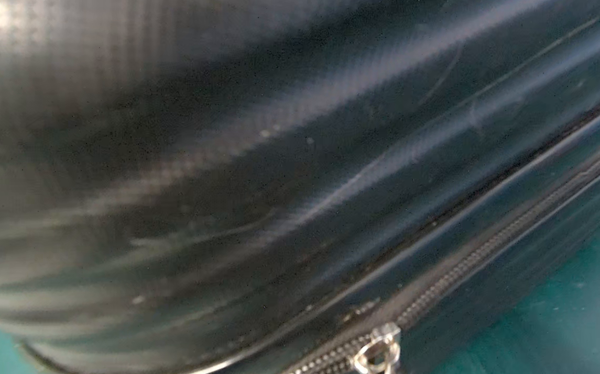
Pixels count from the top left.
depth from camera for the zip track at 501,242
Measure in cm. 10.1 cm
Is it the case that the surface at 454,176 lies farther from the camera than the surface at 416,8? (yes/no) yes
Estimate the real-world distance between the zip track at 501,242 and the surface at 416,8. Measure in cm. 7.9 cm
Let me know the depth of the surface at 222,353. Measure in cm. 8.8 cm
